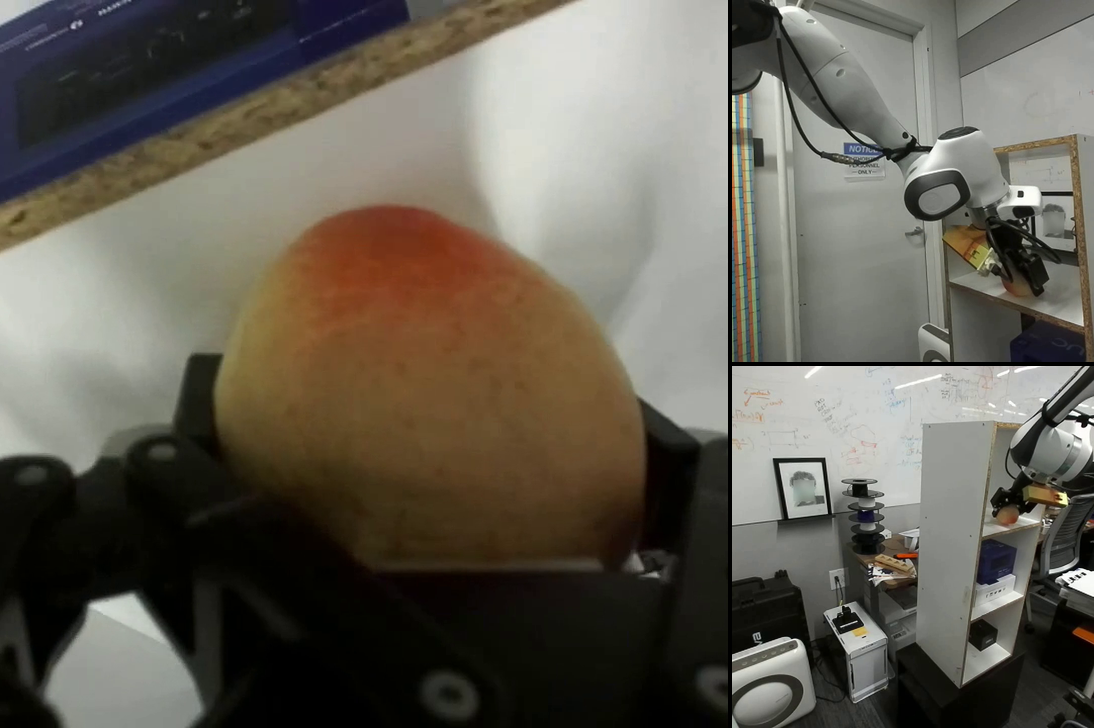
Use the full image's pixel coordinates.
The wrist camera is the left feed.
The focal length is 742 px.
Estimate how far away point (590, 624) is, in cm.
8.5
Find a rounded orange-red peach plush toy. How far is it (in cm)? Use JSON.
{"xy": [424, 345], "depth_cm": 11.7}
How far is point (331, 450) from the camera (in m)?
0.114
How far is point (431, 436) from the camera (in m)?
0.112
